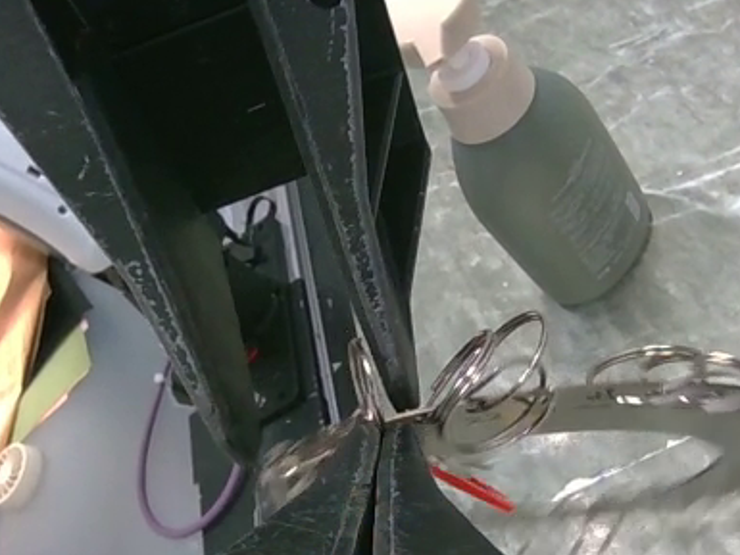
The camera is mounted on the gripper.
Which is farther out, the surface at (408, 469) or the surface at (583, 24)?
=> The surface at (583, 24).
Which is farther out, the surface at (683, 233) or the surface at (70, 440)?
=> The surface at (70, 440).
Which is farther out, the surface at (510, 187) or the surface at (345, 404)?
=> The surface at (345, 404).
Guess how far the surface at (245, 448) is from the lens.
=> Approx. 0.150 m.
Estimate how far the surface at (345, 404) lies from the surface at (583, 24) in the physical scene.
=> Approx. 0.332 m.
Distance, the surface at (510, 187) to the surface at (70, 440)?
=> Approx. 0.526 m.
